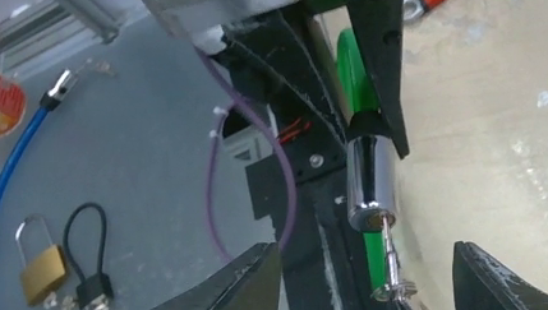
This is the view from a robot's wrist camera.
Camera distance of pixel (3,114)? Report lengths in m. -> 0.81 meters
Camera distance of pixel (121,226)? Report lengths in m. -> 0.66 meters
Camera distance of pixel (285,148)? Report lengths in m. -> 0.59 meters
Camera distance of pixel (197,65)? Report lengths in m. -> 0.72 meters
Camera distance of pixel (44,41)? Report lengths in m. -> 0.92 meters
